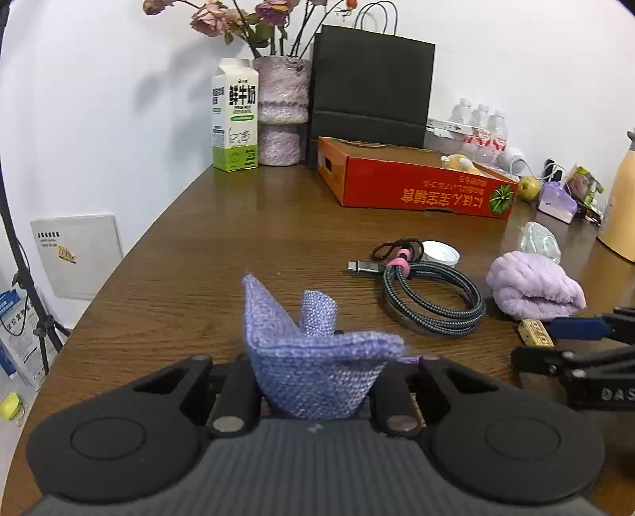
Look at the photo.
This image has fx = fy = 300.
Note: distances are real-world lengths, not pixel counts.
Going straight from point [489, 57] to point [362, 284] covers 0.833 m.
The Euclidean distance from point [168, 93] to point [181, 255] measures 0.589 m.
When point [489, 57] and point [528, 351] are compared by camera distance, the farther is point [489, 57].
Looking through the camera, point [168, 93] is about 0.594 m away.
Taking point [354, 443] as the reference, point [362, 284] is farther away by 0.197 m.
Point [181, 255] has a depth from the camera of 0.269 m.
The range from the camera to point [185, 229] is 0.321 m.
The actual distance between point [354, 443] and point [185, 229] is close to 0.321 m.
